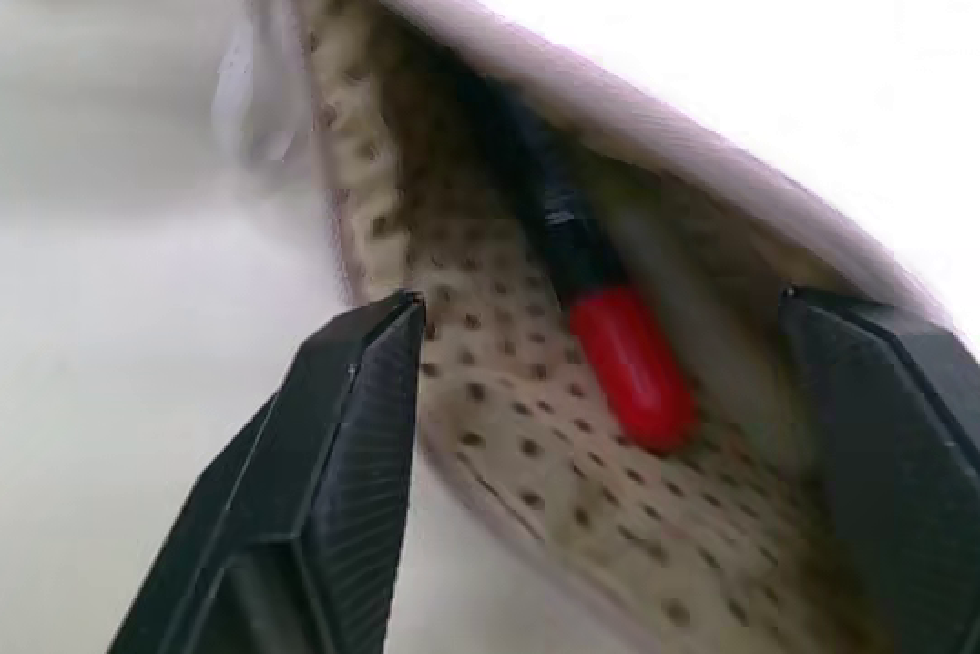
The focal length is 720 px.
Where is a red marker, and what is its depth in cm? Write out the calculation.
Pixel: (627, 368)
Edge pixels: (546, 272), (609, 240)
Span in the image = √((609 - 546)² + (272 - 240)²) = 71 px
True span ≈ 1.5 cm
Distance from the camera = focal length · true span / span in the image = 720 · 1.5 / 71 = 15.2 cm
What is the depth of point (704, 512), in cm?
12.5
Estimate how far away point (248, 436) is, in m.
0.066
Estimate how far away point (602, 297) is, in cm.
15.1
